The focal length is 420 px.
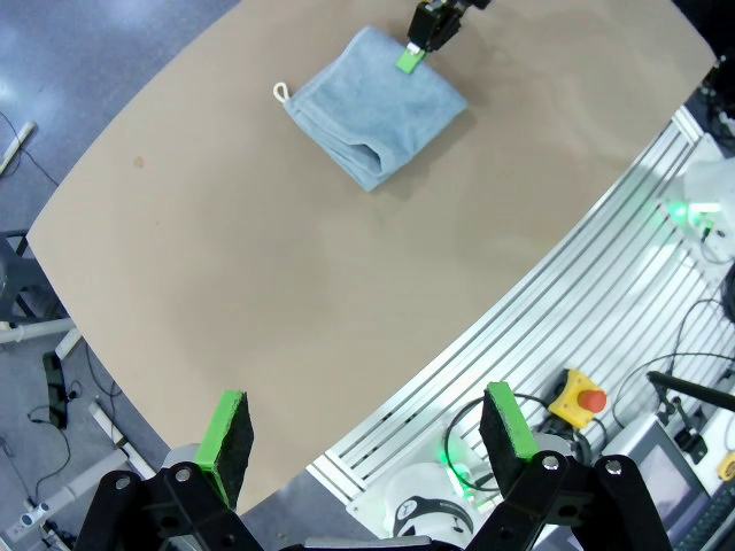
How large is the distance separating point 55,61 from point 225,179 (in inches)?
74.01

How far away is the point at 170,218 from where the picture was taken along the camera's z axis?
1.790 ft

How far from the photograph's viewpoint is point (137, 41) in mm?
1426

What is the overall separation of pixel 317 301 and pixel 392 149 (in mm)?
218

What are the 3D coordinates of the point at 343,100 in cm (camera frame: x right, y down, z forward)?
(-3.0, -24.4, 52.0)

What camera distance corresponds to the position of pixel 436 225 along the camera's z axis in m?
0.54

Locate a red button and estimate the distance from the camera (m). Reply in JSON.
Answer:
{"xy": [597, 401], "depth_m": 0.571}

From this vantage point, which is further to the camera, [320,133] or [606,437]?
[606,437]

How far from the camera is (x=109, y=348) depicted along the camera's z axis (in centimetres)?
55.2

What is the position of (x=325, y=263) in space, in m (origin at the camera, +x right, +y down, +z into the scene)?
(-0.053, -0.026, 0.541)

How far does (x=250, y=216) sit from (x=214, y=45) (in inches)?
11.29

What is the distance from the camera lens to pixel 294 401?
1.790 feet

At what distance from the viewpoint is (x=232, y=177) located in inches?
21.34

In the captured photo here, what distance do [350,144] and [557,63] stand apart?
347 millimetres

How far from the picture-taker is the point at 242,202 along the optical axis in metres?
0.54

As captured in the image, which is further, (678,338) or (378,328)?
(678,338)

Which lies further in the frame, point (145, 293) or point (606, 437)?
point (606, 437)

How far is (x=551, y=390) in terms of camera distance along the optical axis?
0.68 metres
